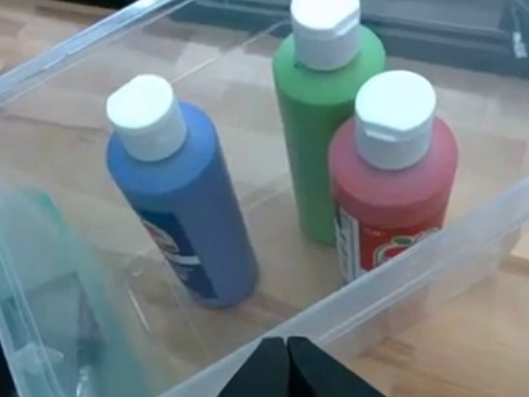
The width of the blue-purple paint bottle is 45 mm.
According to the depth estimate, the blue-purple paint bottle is 225 mm from the camera.
